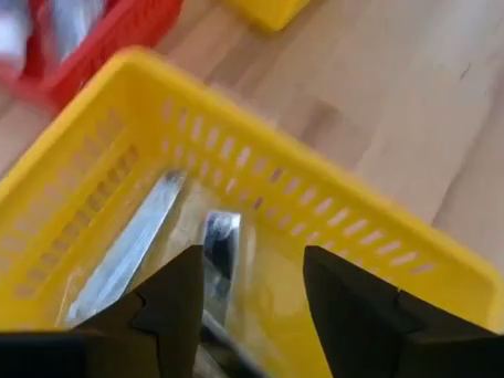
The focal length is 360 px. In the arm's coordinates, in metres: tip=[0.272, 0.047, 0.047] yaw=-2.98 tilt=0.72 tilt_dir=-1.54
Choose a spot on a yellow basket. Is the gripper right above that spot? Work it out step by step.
Yellow basket: pixel (146, 125)
Where the gripper would land: (236, 285)
Offset right in the picture ≈ -0.040 m
Offset up in the picture ≈ 0.062 m
Picture right, in the arm's axes = (cos(yaw), sin(yaw)) = (cos(-2.98), sin(-2.98)) = (-0.987, -0.161)
Picture up, in the arm's axes = (-sin(yaw), cos(yaw)) = (0.161, -0.987)
Move = offset right × picture right + offset up × picture up = -0.040 × (-0.987, -0.161) + 0.062 × (0.161, -0.987) = (0.049, -0.055) m
New position = tip + move = (0.272, 0.047) + (0.049, -0.055) = (0.321, -0.008) m
Length of the move = √(0.049² + (-0.055)²) = 0.074 m
Lined up (within 0.02 m)? 0.074 ≥ 0.02, so no
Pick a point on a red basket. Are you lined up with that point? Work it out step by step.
Red basket: pixel (136, 22)
Where the gripper would land: (236, 285)
Offset right in the picture ≈ -0.046 m
Offset up in the picture ≈ 0.103 m
Picture right, in the arm's axes = (cos(yaw), sin(yaw)) = (cos(-2.98), sin(-2.98)) = (-0.987, -0.161)
Picture up, in the arm's axes = (-sin(yaw), cos(yaw)) = (0.161, -0.987)
Move = offset right × picture right + offset up × picture up = -0.046 × (-0.987, -0.161) + 0.103 × (0.161, -0.987) = (0.062, -0.094) m
New position = tip + move = (0.272, 0.047) + (0.062, -0.094) = (0.334, -0.047) m
Length of the move = √(0.062² + (-0.094)²) = 0.113 m
Lined up (within 0.02 m)? 0.113 ≥ 0.02, so no
